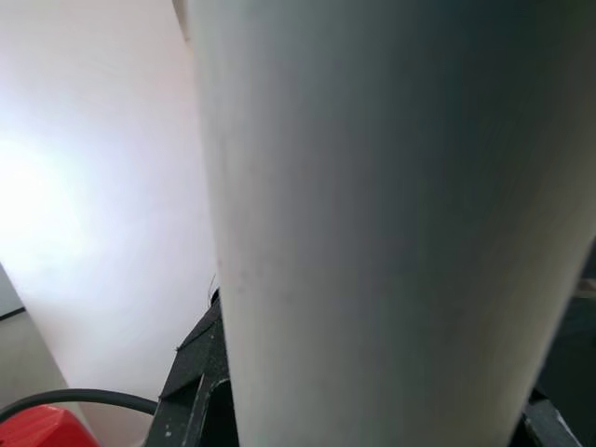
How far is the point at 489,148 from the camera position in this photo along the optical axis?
0.04 m

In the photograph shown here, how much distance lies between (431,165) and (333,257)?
0.02m

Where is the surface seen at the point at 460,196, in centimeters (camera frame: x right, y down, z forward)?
(2.0, -0.3, 4.5)

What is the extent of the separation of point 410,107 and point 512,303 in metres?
0.03

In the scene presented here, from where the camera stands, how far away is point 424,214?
4.6cm

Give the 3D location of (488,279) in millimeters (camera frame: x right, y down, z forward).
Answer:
(25, 8, 50)

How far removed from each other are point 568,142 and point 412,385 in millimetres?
40

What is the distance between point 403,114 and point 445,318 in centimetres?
2.9

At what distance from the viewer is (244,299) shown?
0.197 feet

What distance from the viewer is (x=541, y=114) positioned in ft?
0.14

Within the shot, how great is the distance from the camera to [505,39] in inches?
1.60

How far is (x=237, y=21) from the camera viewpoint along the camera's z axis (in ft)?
0.15

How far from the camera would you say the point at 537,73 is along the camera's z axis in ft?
0.14

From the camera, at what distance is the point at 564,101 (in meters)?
0.04

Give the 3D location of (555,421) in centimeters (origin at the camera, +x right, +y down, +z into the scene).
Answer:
(4.4, 3.4, 6.4)

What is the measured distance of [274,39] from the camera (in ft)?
0.14
